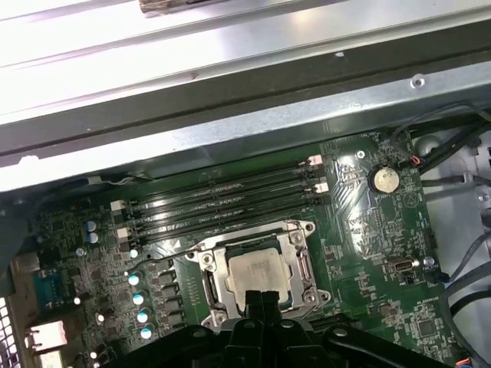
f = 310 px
direction to move the cpu cover at pixel (304, 270) to reach the round silver coin battery, left or right: right
the on-screen vertical direction for getting the cpu cover at pixel (304, 270) to the round silver coin battery is up
